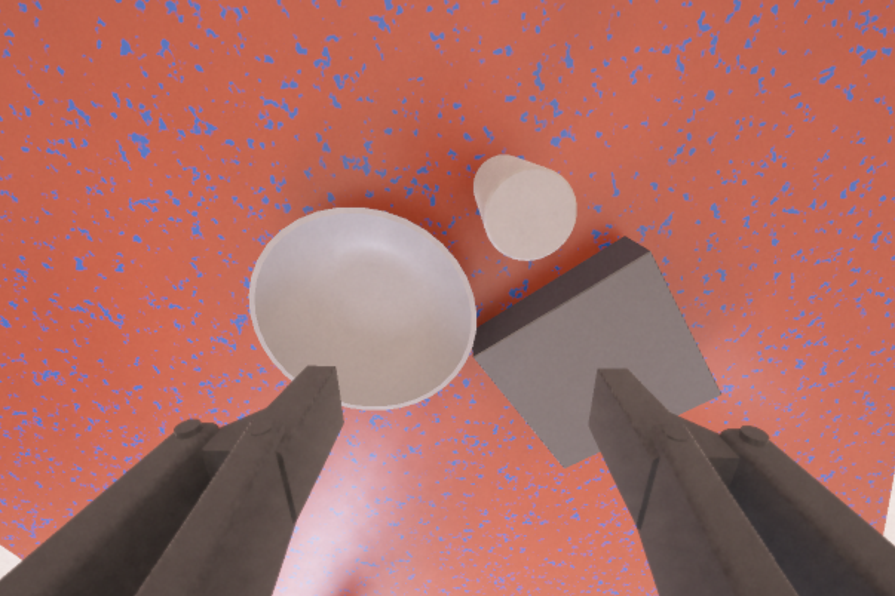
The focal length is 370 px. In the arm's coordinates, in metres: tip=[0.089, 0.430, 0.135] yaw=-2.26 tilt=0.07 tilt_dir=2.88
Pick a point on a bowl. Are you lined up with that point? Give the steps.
Bowl: pixel (364, 306)
Spot straight below the gripper: (460, 276)
Error right in the image ≈ -0.060 m
Error up in the image ≈ -0.028 m
Image right, in the arm's axes = (cos(yaw), sin(yaw)) = (cos(-2.26), sin(-2.26)) = (-0.636, -0.772)
Image up, in the arm's axes = (-sin(yaw), cos(yaw)) = (0.772, -0.636)
Move = error right · image right + error up · image up = -0.060 · (-0.636, -0.772) + (-0.028) · (0.772, -0.636) = (0.017, 0.064) m
Target = tip + move = (0.089, 0.430) + (0.017, 0.064) = (0.106, 0.494) m
Distance to move = √(0.017² + 0.064²) = 0.066 m
Lined up (within 0.02 m)? 0.066 ≥ 0.02, so no
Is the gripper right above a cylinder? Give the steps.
Cylinder: pixel (524, 206)
Spot straight below the gripper: (460, 276)
Error right in the image ≈ 0.022 m
Error up in the image ≈ 0.046 m
Image right, in the arm's axes = (cos(yaw), sin(yaw)) = (cos(-2.26), sin(-2.26)) = (-0.636, -0.772)
Image up, in the arm's axes = (-sin(yaw), cos(yaw)) = (0.772, -0.636)
Move = error right · image right + error up · image up = 0.022 · (-0.636, -0.772) + 0.046 · (0.772, -0.636) = (0.022, -0.046) m
Target = tip + move = (0.089, 0.430) + (0.022, -0.046) = (0.111, 0.384) m
Distance to move = √(0.022² + (-0.046)²) = 0.051 m
Lined up (within 0.02 m)? 0.051 ≥ 0.02, so no
